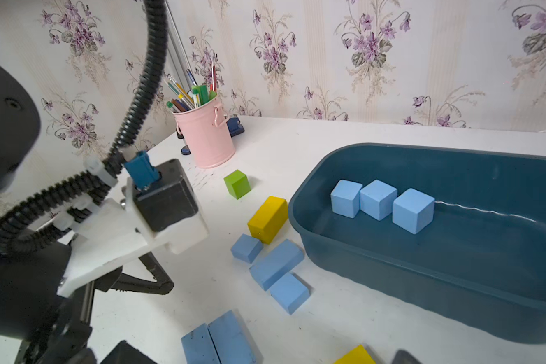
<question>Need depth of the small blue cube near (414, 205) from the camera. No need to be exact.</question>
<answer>Its depth is about 31cm.</answer>
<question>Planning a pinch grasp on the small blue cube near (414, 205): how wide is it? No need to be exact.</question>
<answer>5cm, roughly.</answer>
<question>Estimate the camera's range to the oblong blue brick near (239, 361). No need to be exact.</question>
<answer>It's roughly 25cm from the lens.</answer>
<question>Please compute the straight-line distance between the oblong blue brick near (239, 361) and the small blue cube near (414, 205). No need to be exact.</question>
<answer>My estimate is 24cm.</answer>
